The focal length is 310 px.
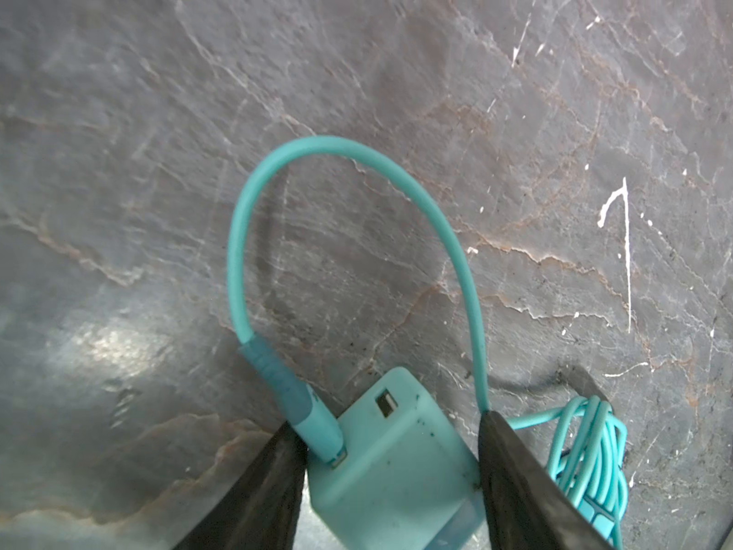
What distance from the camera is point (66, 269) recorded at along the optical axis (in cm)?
7.8

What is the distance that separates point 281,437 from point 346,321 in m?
0.034

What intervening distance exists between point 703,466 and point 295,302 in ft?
0.883

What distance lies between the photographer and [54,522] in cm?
8.5

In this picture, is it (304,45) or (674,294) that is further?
(674,294)

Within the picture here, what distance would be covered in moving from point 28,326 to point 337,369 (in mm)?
74

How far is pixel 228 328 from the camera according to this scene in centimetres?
9.0

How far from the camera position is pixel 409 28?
9.3 centimetres

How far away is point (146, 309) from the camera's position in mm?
84

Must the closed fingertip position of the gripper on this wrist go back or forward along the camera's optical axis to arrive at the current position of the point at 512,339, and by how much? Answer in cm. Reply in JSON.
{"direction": "forward", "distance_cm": 2.4}

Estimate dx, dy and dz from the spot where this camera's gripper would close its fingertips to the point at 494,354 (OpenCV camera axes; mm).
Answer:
(42, -18, 22)

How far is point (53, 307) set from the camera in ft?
0.258

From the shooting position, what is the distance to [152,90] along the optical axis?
7.8 centimetres

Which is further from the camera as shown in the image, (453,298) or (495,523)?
(453,298)

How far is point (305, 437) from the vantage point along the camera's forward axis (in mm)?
81

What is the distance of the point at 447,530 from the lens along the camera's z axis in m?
0.087

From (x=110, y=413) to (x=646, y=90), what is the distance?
0.741ft

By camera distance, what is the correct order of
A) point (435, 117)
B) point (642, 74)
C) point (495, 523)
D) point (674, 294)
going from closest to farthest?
point (495, 523)
point (435, 117)
point (642, 74)
point (674, 294)

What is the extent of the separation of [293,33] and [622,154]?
14.3 centimetres

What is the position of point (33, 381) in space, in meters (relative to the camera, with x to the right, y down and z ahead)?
(-0.076, 0.023, 0.080)

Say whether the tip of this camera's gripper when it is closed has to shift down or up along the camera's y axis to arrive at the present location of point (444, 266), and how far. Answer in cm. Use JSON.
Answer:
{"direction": "up", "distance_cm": 4.9}

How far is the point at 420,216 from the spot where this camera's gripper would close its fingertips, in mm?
66

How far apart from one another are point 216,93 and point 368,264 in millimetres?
59

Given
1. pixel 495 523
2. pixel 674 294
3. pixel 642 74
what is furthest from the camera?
pixel 674 294

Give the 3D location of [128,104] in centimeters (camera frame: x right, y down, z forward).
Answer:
(-5.6, -3.8, 7.7)

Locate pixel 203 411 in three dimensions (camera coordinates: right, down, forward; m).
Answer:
(-0.044, 0.035, 0.091)
